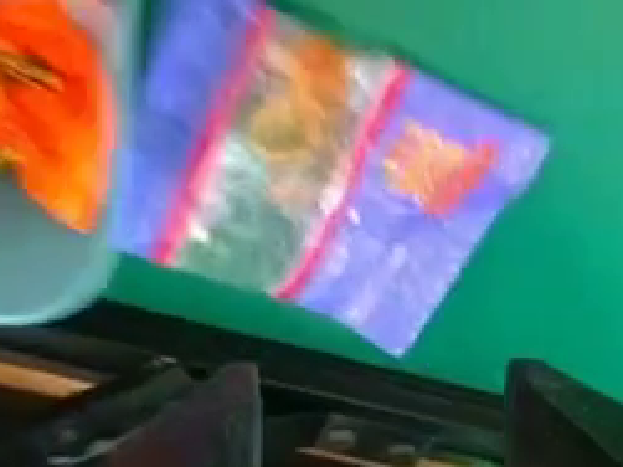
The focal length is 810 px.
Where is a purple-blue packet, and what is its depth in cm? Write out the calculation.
Location: (323, 177)
Edge pixels: (141, 97), (467, 256)
Apparent size = √((467 - 141)² + (256 - 97)²) = 363 px
True size ≈ 9.6 cm
Depth = focal length · true size / apparent size = 810 · 9.6 / 363 = 21.4 cm
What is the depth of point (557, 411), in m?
0.09
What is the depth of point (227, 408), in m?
0.09
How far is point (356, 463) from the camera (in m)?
0.26
